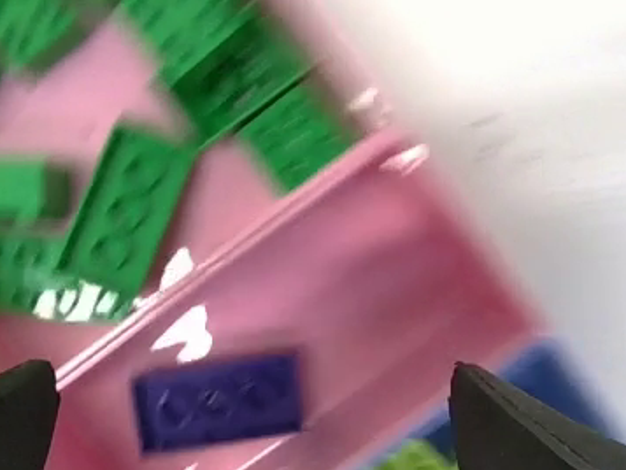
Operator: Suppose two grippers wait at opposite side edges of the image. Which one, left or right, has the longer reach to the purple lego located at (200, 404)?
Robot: Right
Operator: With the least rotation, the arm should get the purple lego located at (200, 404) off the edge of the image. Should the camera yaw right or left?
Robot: Right
